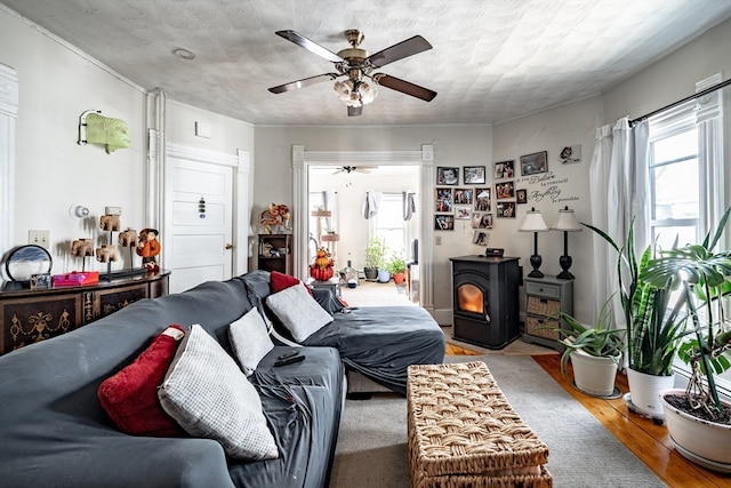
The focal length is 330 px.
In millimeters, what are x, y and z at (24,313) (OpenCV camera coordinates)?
(-2039, 417, 1997)

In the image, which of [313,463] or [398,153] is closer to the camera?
[313,463]

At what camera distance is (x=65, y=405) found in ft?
2.92

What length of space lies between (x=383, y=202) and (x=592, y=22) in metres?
6.02

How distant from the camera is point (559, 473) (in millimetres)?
1685

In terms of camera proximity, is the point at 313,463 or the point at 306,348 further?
the point at 306,348

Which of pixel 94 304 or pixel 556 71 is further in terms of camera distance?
pixel 556 71

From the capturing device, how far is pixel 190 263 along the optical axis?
3795 millimetres

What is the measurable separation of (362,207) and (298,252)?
3986mm

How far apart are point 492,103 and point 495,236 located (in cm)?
158

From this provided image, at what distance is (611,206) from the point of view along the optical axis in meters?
2.90

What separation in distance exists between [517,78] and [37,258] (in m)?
4.06

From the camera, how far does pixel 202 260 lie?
153 inches

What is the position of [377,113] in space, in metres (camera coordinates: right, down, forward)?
(0.14, -1.52, 3.90)

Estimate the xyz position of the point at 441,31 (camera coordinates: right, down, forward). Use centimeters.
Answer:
(53, -149, 234)

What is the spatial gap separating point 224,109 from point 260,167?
0.81 m

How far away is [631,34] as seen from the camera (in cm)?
235

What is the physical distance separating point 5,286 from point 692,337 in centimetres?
459

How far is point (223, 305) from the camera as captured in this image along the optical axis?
6.37 ft

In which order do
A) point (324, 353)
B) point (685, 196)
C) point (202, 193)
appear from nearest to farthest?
point (324, 353) < point (685, 196) < point (202, 193)

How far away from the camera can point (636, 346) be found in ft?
7.25

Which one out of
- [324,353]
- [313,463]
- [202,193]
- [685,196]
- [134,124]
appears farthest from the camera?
[202,193]

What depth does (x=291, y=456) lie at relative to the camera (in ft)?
3.74
